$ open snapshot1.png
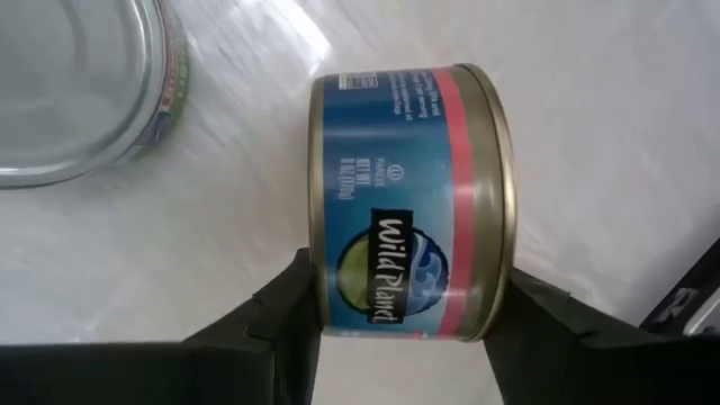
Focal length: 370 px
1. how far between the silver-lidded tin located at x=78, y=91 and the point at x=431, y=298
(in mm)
114mm
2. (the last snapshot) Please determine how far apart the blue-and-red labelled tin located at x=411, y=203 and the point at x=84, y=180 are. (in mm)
approx 133mm
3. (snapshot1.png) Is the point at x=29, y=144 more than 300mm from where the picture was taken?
no
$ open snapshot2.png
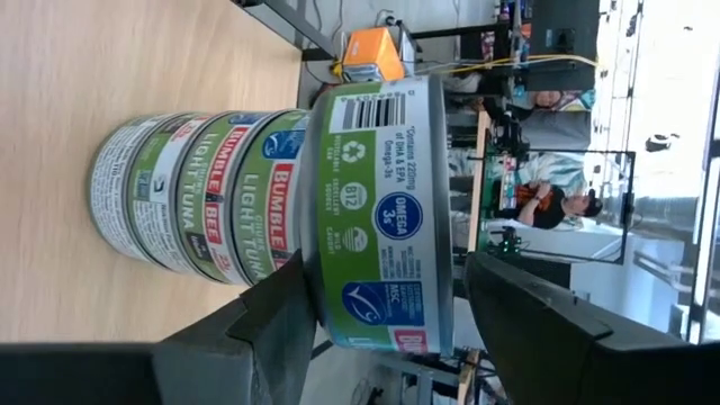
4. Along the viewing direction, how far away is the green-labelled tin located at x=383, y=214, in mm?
Looks like 87mm.
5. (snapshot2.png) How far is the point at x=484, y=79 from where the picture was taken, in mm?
2537mm.
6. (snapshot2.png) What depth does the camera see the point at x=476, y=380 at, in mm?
Close to 3083mm.
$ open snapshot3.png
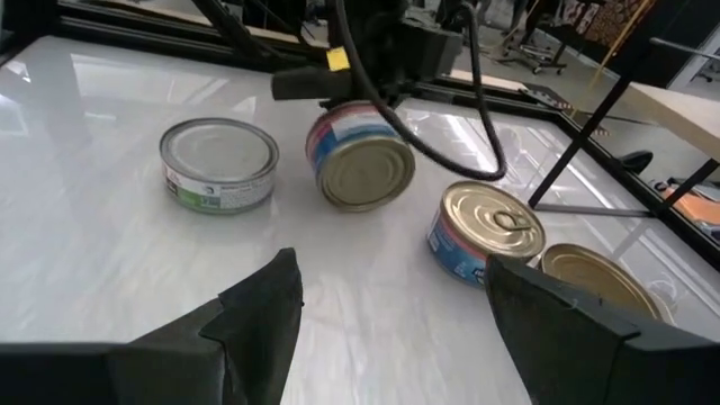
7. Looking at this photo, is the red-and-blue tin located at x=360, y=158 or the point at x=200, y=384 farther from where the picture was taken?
I'd go with the red-and-blue tin located at x=360, y=158.
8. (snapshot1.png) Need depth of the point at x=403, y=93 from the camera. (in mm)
Its depth is about 87mm.
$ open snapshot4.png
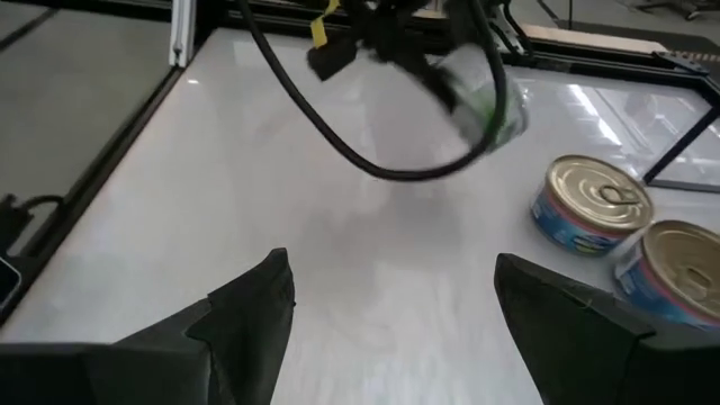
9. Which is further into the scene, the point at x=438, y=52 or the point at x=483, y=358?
It would be the point at x=438, y=52.
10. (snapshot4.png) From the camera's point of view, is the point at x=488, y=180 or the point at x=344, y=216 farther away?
It's the point at x=488, y=180.
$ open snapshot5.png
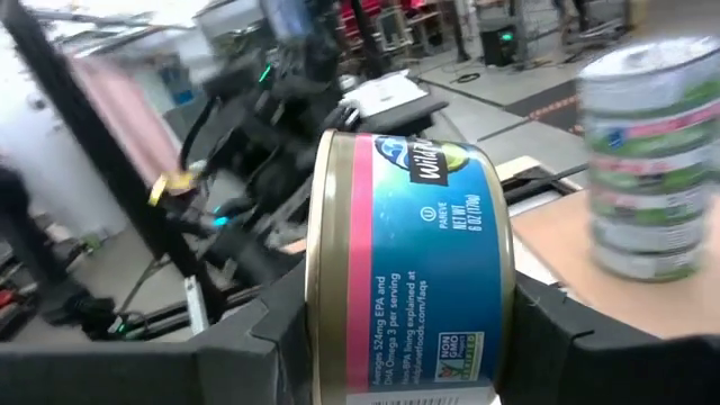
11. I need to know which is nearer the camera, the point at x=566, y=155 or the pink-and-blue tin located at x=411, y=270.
The pink-and-blue tin located at x=411, y=270 is nearer the lens.
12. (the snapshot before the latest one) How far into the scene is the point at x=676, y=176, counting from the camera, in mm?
406mm or so.
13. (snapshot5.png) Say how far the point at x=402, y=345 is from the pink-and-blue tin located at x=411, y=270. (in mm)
Somewhere around 17mm.
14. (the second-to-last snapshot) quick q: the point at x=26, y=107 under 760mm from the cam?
yes
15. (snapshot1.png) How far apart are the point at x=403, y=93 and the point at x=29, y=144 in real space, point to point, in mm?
Just about 106mm.
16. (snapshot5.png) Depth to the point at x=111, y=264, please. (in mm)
It's 3532mm away.
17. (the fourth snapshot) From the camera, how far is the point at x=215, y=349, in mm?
It's roughly 61mm from the lens.
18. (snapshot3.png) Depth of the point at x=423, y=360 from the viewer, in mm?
Around 227mm.
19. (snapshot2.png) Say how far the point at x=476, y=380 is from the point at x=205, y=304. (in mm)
About 3347mm, straight-line.
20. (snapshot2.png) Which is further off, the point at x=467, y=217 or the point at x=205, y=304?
It's the point at x=467, y=217.
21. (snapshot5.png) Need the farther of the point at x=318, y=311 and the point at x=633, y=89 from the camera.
That's the point at x=633, y=89.
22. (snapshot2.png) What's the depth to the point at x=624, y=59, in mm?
Approximately 3326mm.
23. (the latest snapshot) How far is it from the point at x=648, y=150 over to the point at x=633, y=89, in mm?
That's roughly 47mm.
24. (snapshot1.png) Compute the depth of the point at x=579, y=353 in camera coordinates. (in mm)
It's 59mm away.
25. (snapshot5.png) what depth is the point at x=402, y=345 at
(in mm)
Around 81mm.
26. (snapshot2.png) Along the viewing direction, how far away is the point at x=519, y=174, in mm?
2671mm or so.
